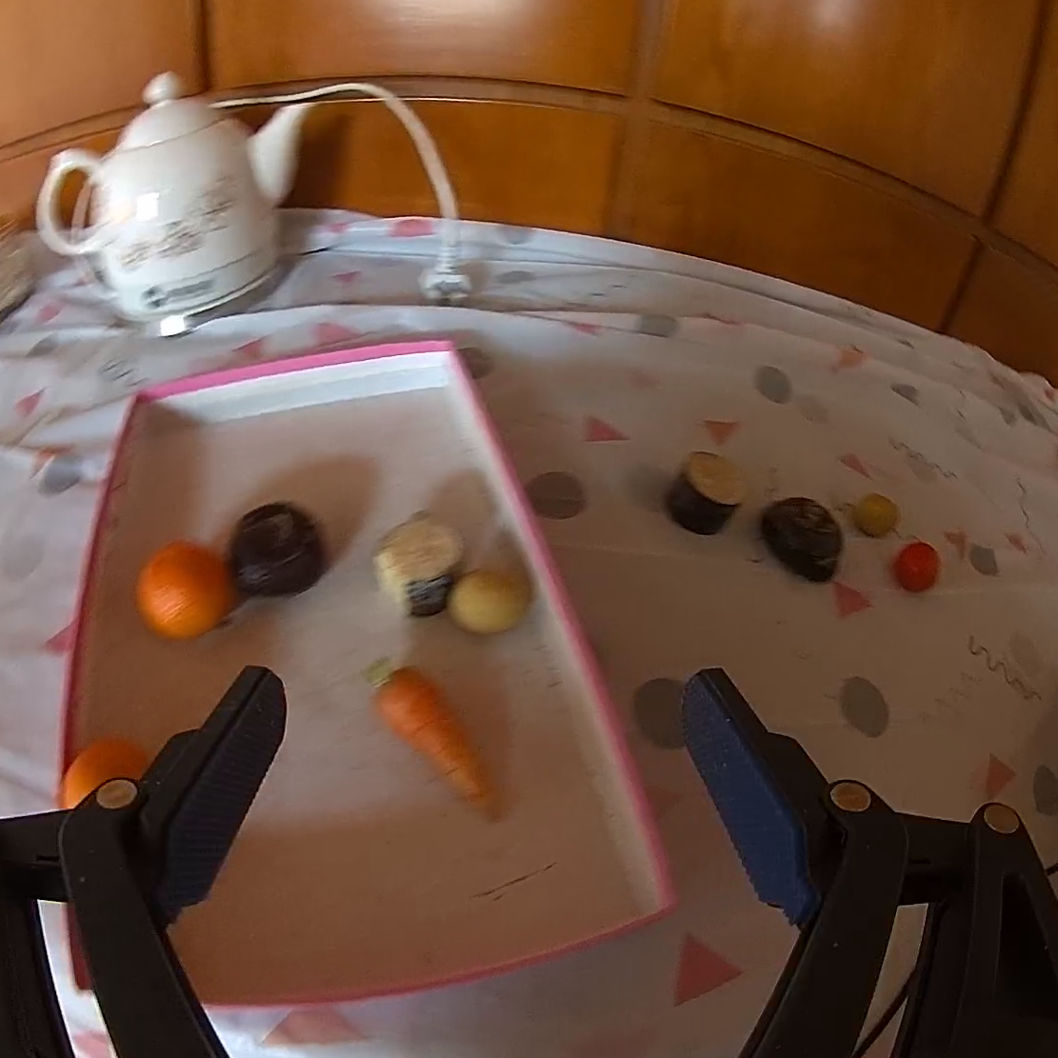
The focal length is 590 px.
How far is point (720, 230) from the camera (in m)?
0.451
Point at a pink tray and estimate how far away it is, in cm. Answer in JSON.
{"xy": [588, 668], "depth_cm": 19.0}
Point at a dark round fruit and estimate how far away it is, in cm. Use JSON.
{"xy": [278, 548], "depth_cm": 22.4}
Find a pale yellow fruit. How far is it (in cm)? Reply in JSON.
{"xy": [489, 600], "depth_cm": 21.7}
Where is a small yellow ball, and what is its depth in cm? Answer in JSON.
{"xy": [875, 512], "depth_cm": 28.5}
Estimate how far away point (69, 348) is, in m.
0.372
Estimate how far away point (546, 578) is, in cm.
21.8
